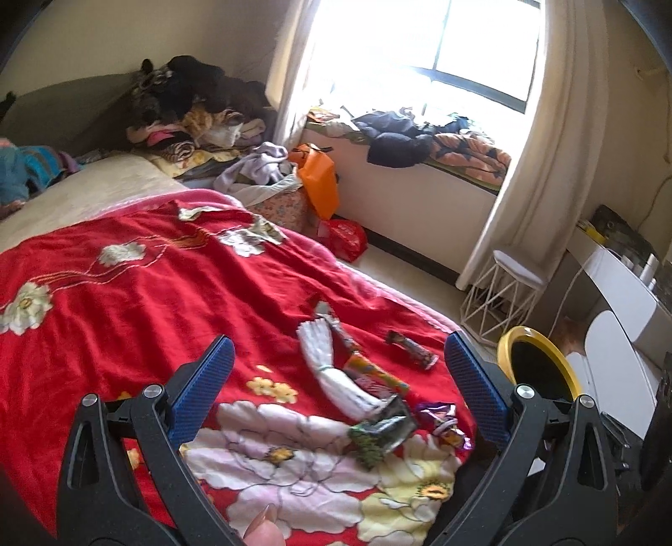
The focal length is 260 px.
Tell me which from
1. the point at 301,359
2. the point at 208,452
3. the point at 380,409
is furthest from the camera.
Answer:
the point at 301,359

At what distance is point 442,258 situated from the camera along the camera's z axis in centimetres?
157.0

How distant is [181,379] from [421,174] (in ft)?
5.236

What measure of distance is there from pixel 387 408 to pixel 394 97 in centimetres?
235.6

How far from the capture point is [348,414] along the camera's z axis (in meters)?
0.232

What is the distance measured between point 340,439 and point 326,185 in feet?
4.893

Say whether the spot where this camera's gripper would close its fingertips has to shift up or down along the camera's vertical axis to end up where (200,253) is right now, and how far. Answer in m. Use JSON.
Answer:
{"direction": "up", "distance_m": 0.061}

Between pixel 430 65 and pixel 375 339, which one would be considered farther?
pixel 430 65

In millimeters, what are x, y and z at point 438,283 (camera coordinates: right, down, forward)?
(661, 100, 1575)

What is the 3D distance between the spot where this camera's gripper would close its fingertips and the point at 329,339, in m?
0.189

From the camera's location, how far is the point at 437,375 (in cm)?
32.0

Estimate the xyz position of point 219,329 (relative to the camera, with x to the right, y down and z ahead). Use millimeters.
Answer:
(-147, 78, 296)

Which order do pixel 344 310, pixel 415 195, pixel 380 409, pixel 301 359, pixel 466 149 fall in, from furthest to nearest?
1. pixel 415 195
2. pixel 466 149
3. pixel 344 310
4. pixel 301 359
5. pixel 380 409

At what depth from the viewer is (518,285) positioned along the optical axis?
1.129 meters

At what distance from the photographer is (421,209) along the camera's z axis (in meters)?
1.529

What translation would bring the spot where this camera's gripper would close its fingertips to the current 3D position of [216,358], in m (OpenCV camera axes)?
(-0.048, 0.002, -0.039)

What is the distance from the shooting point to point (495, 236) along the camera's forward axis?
1147mm

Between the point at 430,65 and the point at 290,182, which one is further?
the point at 430,65

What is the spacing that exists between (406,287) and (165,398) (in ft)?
4.847

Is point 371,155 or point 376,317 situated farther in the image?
point 371,155

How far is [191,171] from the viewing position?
4.438ft

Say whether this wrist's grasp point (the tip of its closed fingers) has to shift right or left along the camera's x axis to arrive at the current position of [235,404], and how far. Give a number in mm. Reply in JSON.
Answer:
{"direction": "left", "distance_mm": 96}

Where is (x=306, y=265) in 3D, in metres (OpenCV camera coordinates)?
(-0.051, -0.004, 0.443)

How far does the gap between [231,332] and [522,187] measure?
1371 millimetres

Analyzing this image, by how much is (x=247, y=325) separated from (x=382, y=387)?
18.5 cm

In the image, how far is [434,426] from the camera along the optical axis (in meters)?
0.235

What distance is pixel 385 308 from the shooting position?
0.411 meters
